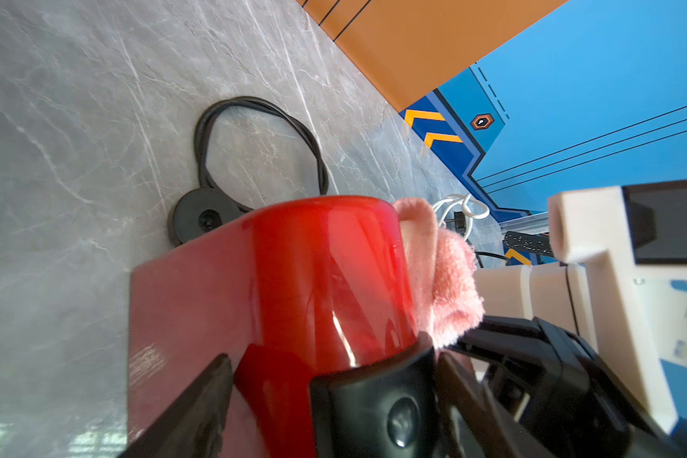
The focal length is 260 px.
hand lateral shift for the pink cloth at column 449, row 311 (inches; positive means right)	2.1
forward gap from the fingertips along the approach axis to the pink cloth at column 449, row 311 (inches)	1.2
